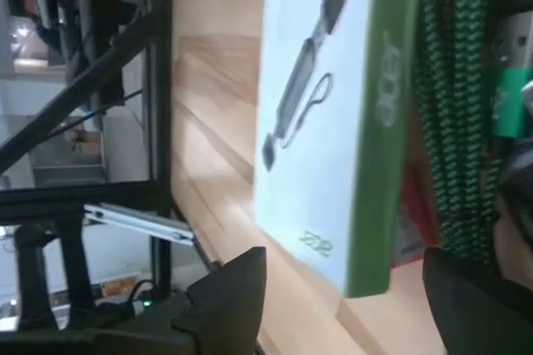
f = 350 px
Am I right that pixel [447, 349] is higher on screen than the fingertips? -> No
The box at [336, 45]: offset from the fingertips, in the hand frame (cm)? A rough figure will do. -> Left: 0 centimetres, up: 6 centimetres, forward: 1 centimetre
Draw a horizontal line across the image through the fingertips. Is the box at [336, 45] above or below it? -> Above
